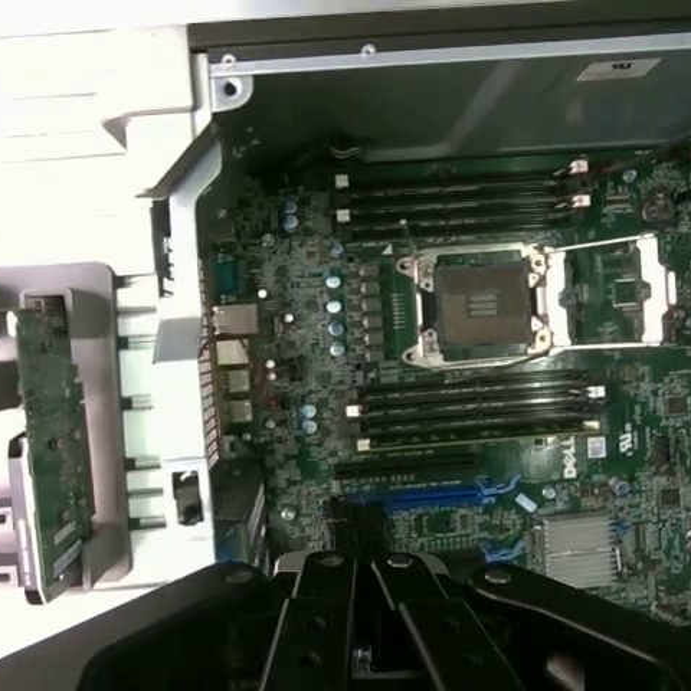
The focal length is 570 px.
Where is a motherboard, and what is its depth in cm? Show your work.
Pixel: (459, 356)
Edges: (451, 161), (463, 564)
Apparent size = √((463 - 451)² + (564 - 161)²) = 403 px
True size ≈ 25.1 cm
Distance = focal length · true size / apparent size = 570 · 25.1 / 403 = 35.5 cm
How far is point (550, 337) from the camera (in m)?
0.35
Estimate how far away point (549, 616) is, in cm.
9.0
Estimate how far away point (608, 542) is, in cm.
35.4
